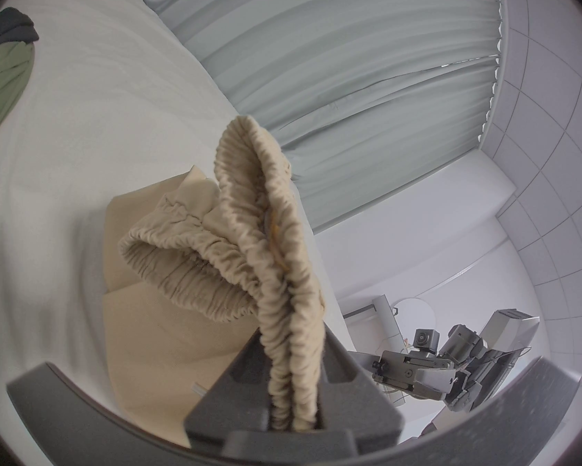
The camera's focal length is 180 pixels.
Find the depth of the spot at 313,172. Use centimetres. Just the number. 147.1
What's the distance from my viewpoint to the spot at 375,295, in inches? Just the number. 86.0
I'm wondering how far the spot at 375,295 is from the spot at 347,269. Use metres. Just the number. 0.622
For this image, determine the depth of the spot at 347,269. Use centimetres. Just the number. 204.5
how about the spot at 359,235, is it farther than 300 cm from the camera Nope
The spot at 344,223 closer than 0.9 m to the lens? Nope
